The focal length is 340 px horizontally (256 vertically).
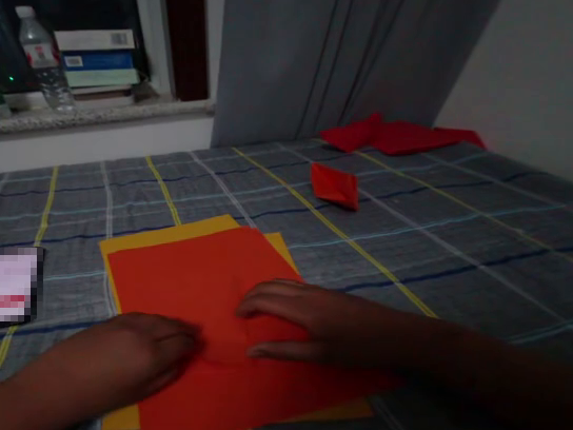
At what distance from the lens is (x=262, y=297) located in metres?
0.30

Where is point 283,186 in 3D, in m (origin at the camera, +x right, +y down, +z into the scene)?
(-0.010, -0.067, 0.655)

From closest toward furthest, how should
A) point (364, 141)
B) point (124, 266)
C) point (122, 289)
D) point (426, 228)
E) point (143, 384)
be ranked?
point (143, 384) → point (122, 289) → point (124, 266) → point (426, 228) → point (364, 141)

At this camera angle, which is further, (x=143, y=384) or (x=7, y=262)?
(x=7, y=262)

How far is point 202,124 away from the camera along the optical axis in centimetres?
80.7

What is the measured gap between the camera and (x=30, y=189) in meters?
0.57

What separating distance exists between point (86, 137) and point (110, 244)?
1.418 ft

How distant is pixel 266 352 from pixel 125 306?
17.6cm

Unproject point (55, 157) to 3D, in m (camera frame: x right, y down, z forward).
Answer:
(-0.526, -0.184, 0.690)

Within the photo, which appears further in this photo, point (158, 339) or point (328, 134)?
point (328, 134)

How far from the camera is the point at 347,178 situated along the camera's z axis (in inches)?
24.26

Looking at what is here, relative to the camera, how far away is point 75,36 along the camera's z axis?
645mm

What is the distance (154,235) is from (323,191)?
0.994ft

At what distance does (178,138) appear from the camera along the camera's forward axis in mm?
800

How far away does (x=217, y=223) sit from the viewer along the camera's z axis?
515 millimetres

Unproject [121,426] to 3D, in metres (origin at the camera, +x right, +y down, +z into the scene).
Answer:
(-0.122, 0.218, 0.217)

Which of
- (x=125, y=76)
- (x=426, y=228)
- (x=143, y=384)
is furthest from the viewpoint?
(x=125, y=76)

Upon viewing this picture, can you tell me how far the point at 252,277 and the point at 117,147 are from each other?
57.1 cm

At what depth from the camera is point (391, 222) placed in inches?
21.94

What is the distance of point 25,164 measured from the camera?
2.194ft

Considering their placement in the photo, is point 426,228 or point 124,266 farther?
point 426,228

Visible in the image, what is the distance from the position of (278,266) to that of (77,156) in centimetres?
60.6

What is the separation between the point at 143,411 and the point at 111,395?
5.5cm
